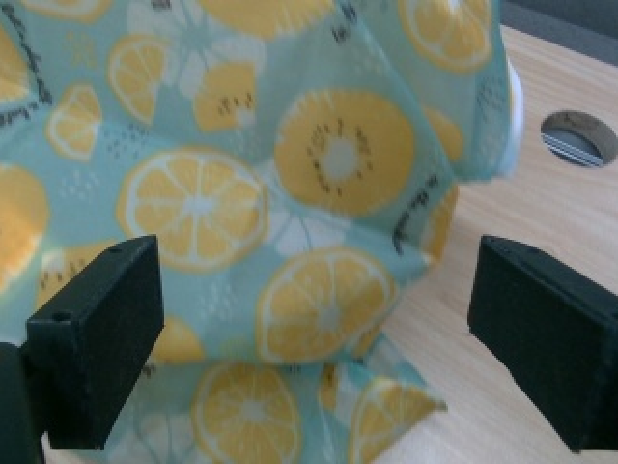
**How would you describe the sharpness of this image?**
Slightly soft and blurry

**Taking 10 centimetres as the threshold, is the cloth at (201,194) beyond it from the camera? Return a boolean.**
True

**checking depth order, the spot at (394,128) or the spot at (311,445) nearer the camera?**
The spot at (394,128)

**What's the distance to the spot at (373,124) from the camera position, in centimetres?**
14.0 centimetres

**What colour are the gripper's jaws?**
The gripper's jaws are black.

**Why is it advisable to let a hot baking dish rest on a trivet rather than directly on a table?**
A trivet protects the table's surface from heat damage.

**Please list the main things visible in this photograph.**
Patterned fabric, wooden surface, round hole, black gripper jaws

